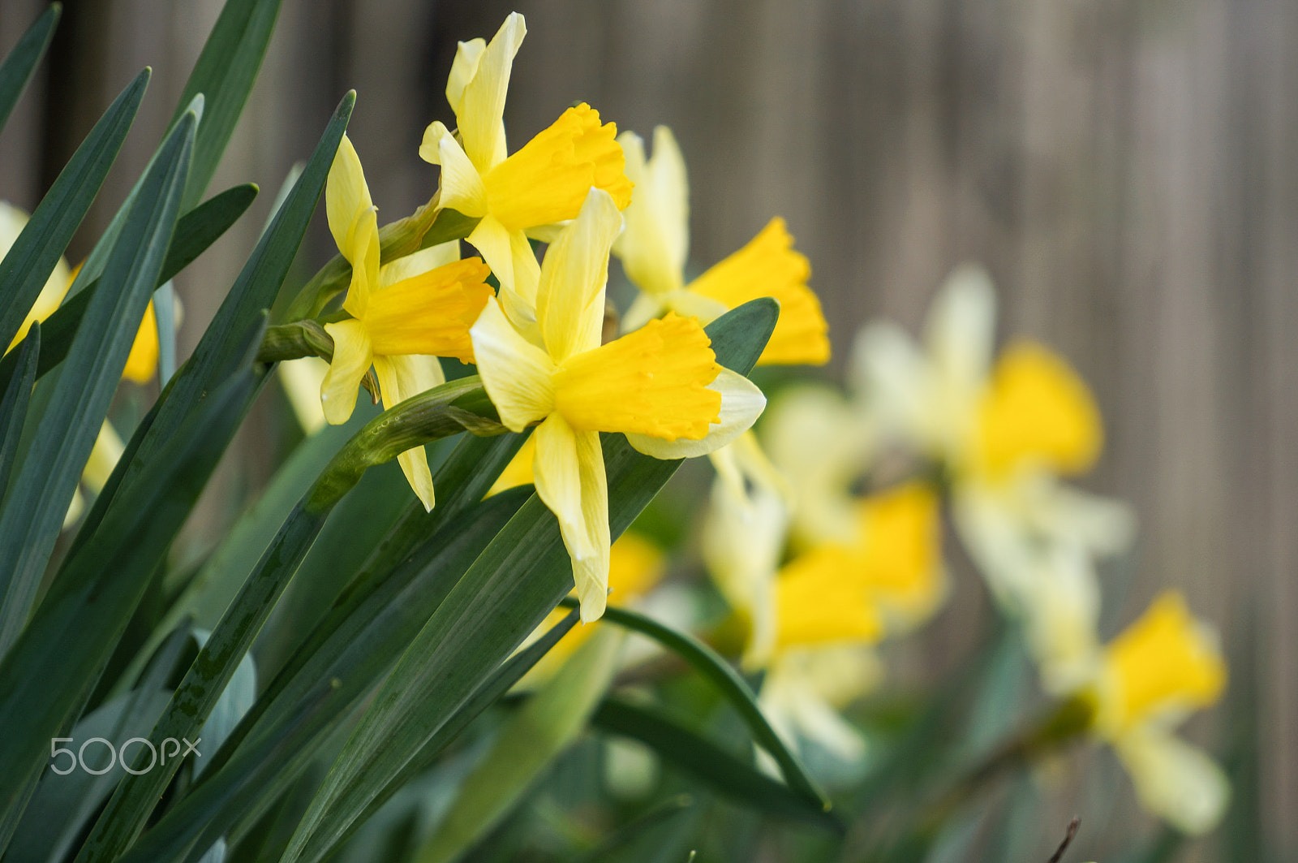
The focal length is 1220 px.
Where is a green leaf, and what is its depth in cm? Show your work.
Pixel: (230, 322)
Endpoints: (75, 549), (354, 97)
Apparent size = sqrt((354 - 75)^2 + (549 - 97)^2) = 531 px
Real size ≈ 9.5 cm
Distance from the camera = focal length * real size / apparent size = 1220 * 9.5 / 531 = 21.8 cm
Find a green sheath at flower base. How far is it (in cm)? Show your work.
Pixel: (406, 433)
Endpoints: (304, 501), (486, 394)
Apparent size = sqrt((486 - 304)^2 + (501 - 394)^2) = 211 px
Real size ≈ 3.6 cm
Distance from the camera = focal length * real size / apparent size = 1220 * 3.6 / 211 = 20.8 cm
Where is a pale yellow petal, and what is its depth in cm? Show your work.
Pixel: (577, 506)
Endpoints: (556, 415), (600, 615)
Apparent size = sqrt((600 - 556)^2 + (615 - 415)^2) = 205 px
Real size ≈ 3.6 cm
Distance from the camera = focal length * real size / apparent size = 1220 * 3.6 / 205 = 21.4 cm
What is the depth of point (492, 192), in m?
0.23
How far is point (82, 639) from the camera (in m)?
0.18
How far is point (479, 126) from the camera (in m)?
0.23
